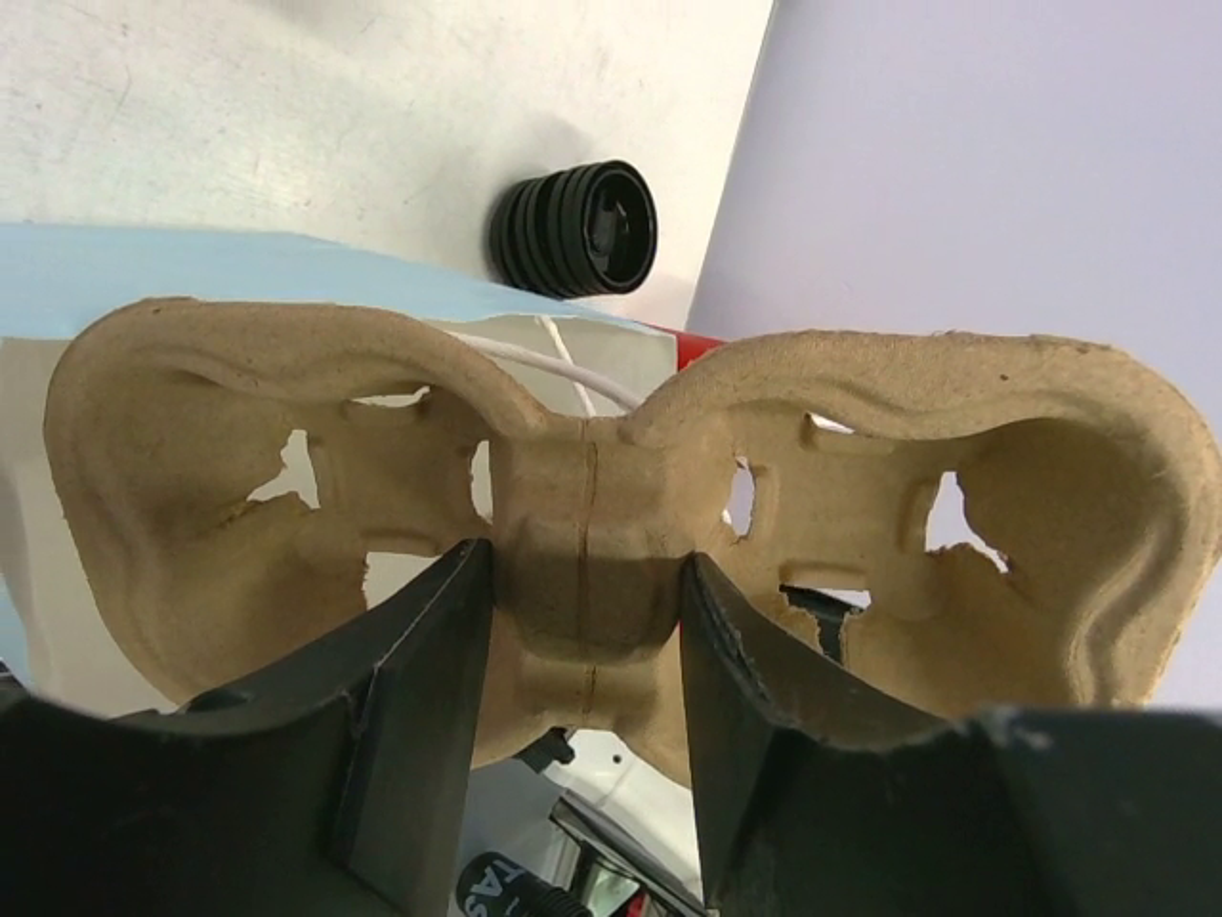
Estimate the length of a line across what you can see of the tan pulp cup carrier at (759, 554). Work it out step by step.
Real size ~ 20.0 cm
Edge pixels: (69, 524), (1207, 575)
Size in the image = sqrt((1207 - 69)**2 + (575 - 524)**2) = 1139 px
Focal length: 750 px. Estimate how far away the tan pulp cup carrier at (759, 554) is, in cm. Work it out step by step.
Depth = focal length * real size / size in the image = 750 * 20.0 / 1139 = 13.2 cm
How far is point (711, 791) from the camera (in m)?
0.077
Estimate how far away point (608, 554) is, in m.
0.135
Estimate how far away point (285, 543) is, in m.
0.177
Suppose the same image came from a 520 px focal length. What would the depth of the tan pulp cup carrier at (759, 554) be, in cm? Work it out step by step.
Depth = focal length * real size / size in the image = 520 * 20.0 / 1139 = 9.1 cm
